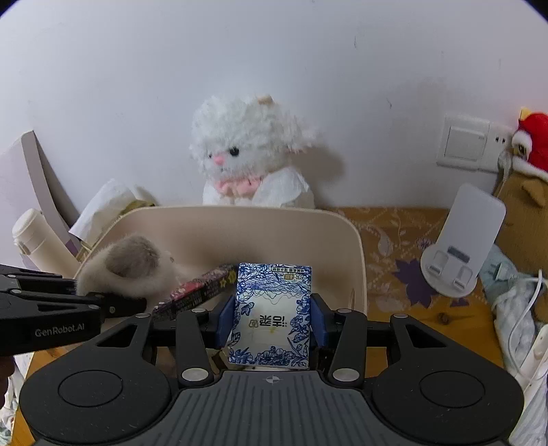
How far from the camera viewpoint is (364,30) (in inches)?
8.74

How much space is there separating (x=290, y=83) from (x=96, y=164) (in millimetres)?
400

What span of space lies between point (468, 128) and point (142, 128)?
1.698 ft

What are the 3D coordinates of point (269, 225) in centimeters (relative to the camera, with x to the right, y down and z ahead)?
(-0.3, -1.8, 27.2)

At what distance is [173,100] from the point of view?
0.321 m

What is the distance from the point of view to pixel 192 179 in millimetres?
425

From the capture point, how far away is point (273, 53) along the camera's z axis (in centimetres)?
26.4

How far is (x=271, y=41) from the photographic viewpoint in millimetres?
252

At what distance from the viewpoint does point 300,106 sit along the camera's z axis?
31.6 centimetres

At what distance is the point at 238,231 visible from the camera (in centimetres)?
28.9

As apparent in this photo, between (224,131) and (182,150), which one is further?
(182,150)

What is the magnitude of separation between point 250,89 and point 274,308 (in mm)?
301

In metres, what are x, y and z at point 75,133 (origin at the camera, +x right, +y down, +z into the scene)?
(-0.381, -0.212, 0.360)

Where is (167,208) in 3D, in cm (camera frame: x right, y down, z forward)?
(-12.5, -4.2, 29.1)

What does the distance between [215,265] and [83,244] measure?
0.237 meters

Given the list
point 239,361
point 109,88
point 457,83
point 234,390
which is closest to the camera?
point 234,390

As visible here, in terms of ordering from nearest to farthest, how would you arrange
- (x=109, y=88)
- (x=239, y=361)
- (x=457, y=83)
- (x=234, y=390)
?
(x=234, y=390), (x=239, y=361), (x=457, y=83), (x=109, y=88)

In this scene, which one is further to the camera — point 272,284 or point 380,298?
point 380,298

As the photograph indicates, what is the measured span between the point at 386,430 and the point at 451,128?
15.93 inches

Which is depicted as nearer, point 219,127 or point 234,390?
point 234,390

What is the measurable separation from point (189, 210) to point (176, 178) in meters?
0.178

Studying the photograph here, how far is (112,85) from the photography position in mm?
297

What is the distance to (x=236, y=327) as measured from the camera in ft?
0.403
